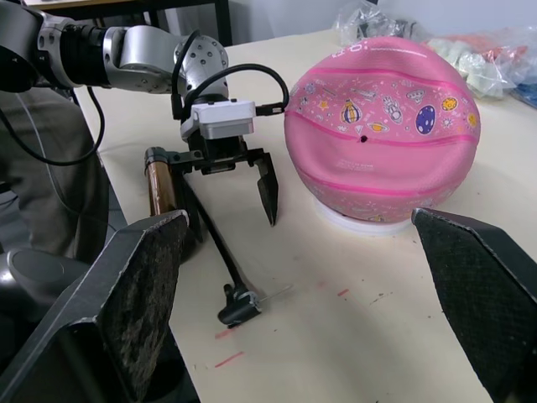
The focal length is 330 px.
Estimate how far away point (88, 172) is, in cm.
74.0
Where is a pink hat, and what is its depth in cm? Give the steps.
Position in the image: (383, 126)
Edges: (297, 171), (467, 90)
Apparent size = √((467 − 297)² + (171 − 90)²) = 188 px
Physical size ≈ 14.8 cm
Depth = focal length × physical size ÷ apparent size = 330 × 14.8 ÷ 188 = 26.0 cm
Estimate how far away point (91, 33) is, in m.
0.307
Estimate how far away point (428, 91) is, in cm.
26.1
